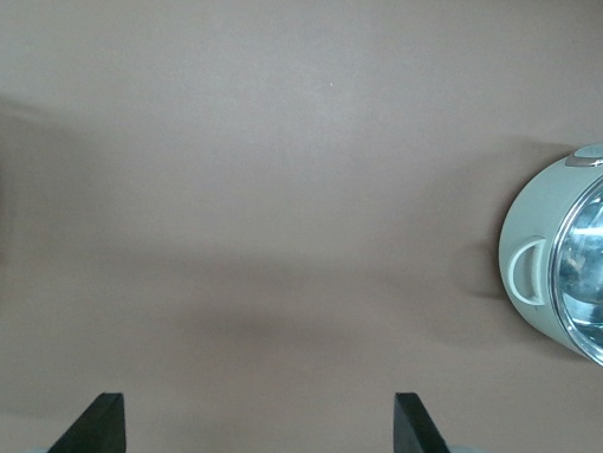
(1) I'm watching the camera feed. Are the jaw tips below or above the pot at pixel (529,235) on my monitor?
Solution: below
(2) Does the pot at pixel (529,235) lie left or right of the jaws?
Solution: right
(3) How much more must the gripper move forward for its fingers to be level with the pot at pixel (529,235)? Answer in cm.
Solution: 34.3 cm
